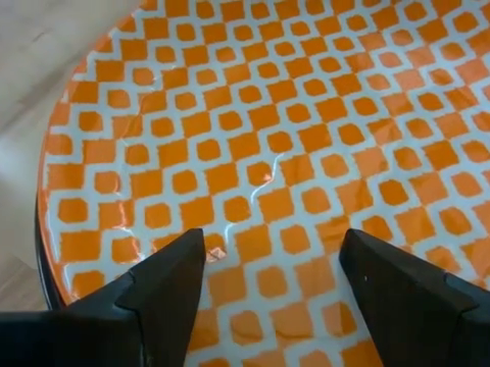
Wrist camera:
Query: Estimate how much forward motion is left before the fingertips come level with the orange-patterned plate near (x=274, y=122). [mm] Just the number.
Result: 41
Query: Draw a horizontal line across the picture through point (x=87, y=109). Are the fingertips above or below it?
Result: below
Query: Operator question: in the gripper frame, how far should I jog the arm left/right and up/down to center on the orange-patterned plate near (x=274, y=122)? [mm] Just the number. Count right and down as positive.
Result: (1, -34)
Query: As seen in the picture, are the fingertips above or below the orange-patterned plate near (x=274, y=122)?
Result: below
